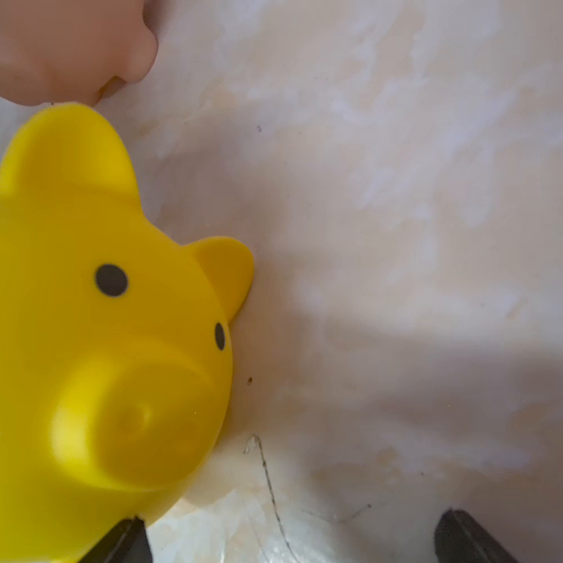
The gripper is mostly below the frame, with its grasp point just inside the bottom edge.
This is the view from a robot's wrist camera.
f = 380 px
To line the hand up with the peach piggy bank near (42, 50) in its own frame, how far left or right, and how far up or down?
It's 4.7 in to the left and 4.6 in up.

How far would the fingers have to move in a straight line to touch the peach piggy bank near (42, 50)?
My estimate: 8.8 in.

